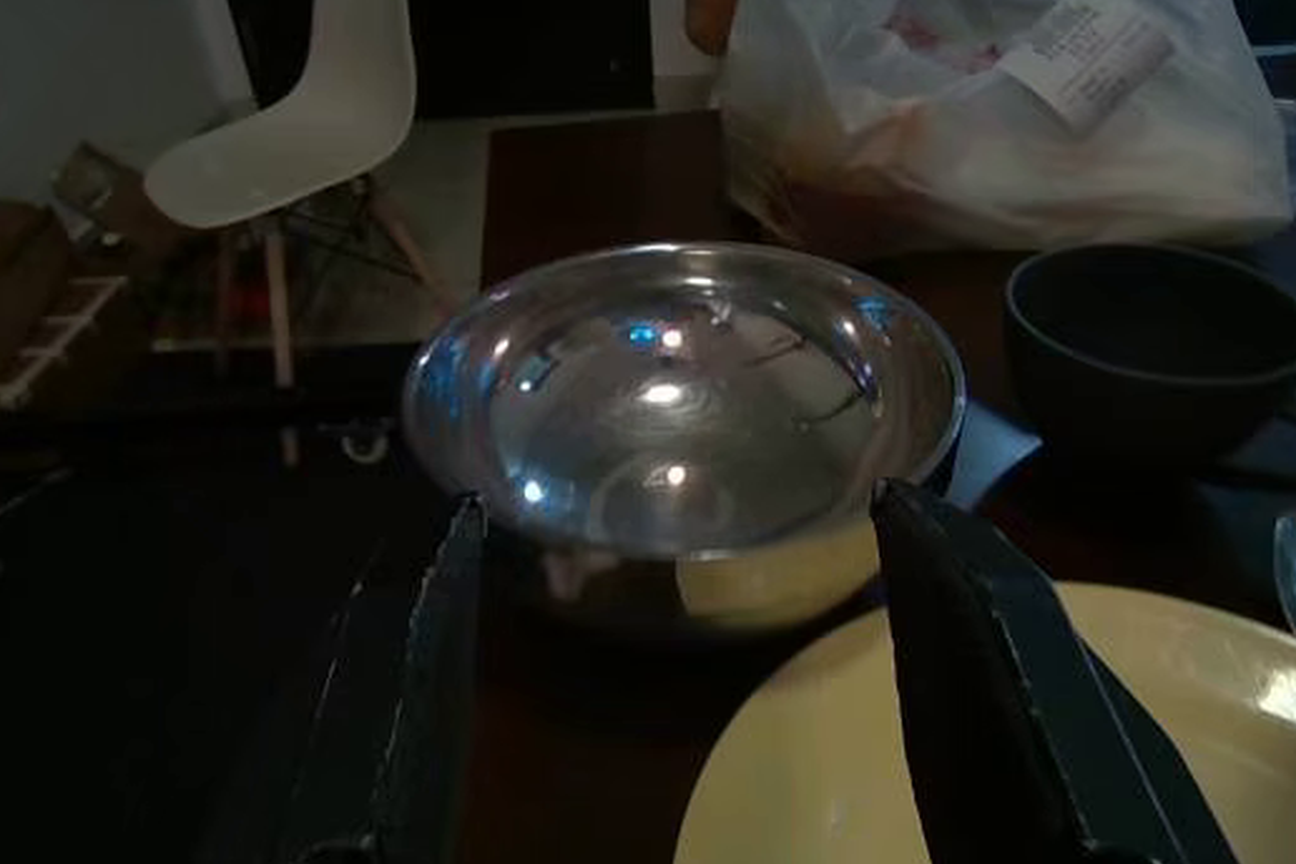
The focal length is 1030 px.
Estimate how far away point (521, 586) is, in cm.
28.0
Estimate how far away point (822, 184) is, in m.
0.477
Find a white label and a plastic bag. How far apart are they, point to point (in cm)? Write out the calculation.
White label: at (1093, 43), depth ≈ 45.3 cm
Plastic bag: at (990, 74), depth ≈ 47.5 cm
Offset in the image plane ≈ 3.8 cm
Depth offset = 47.5 - 45.3 = 2.2 cm
Total distance = sqrt(offset in the image plane^2 + depth offset^2) = sqrt(3.8^2 + 2.2^2) = 4.4 cm
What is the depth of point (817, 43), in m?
0.472
